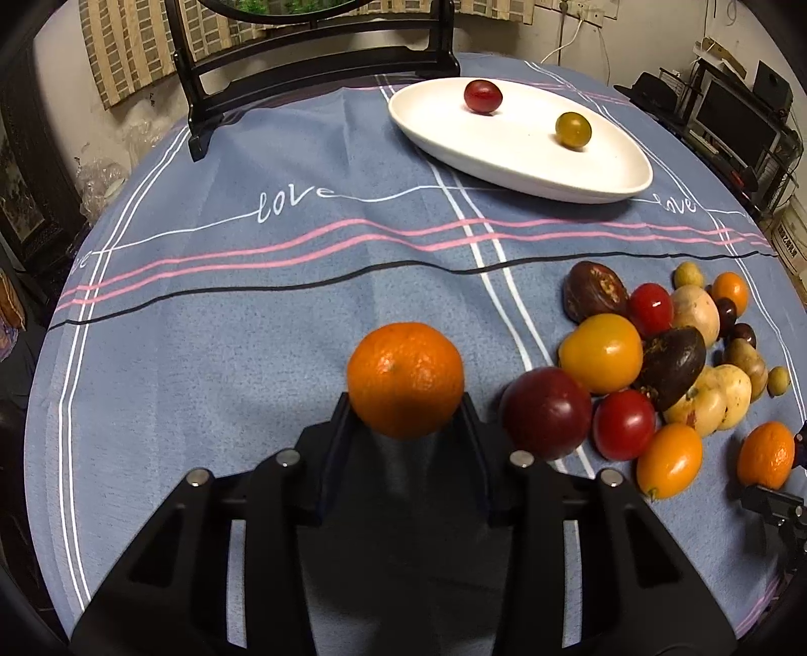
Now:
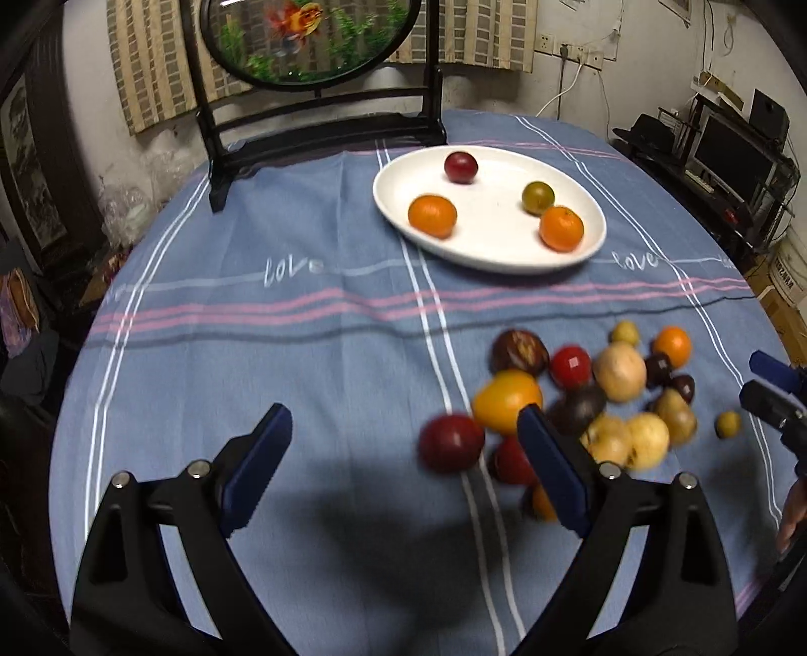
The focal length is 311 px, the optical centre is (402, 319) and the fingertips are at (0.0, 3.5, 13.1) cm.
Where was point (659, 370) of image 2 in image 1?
[726, 316]
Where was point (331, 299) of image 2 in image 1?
[351, 228]
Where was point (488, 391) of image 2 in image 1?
[580, 339]
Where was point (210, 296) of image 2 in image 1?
[188, 244]
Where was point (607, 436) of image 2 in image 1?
[708, 390]
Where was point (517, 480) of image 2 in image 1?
[626, 452]
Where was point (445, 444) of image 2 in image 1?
[551, 415]
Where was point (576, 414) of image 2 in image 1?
[678, 362]
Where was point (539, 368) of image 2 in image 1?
[624, 310]
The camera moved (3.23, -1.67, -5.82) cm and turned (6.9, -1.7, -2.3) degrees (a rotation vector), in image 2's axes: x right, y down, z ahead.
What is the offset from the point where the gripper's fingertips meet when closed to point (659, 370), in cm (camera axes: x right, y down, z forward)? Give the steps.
Same point in image 1: (726, 316)
Lens distortion: too large to triangulate
Depth ≈ 17.5 cm
Right of the camera ≈ 19.7 cm
Down from the camera ≈ 3.9 cm
From the fingertips = (right, down, depth) - fingertips = (19.7, 3.9, 17.5) - (0.0, 3.5, 13.1) = (19.7, 0.4, 4.4) cm
Between the fingers? no
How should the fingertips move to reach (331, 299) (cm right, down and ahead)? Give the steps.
Same point in image 1: (351, 228)
Lens distortion: small
With the camera's turn undone = (351, 228) rotated by (-6.9, 1.7, 2.3) degrees = (365, 266)
Shift in x = 365 - 331 = 34 px
Pixels from centre = 365 - 402 = -37 px
Depth = (focal length × move right - pixels from centre × move ahead) / shift = (311 × 3.23 - (-37) × (-5.82)) / 34 = (1004.53 - 215.34) / 34 = 789.19 / 34 = 23.2 cm
Right of the camera = (x - centre x) × depth / focal length = (331 - 402) × 23.2 / 311 = -5.3 cm
Down from the camera = (y - centre y) × depth / focal length = (299 - 319) × 23.2 / 311 = -1.5 cm
From the fingertips = (right, down, depth) - fingertips = (-5.3, -1.5, 23.2) - (0.0, 3.5, 13.1) = (-5.3, -5.0, 10.1) cm
Between the fingers? no
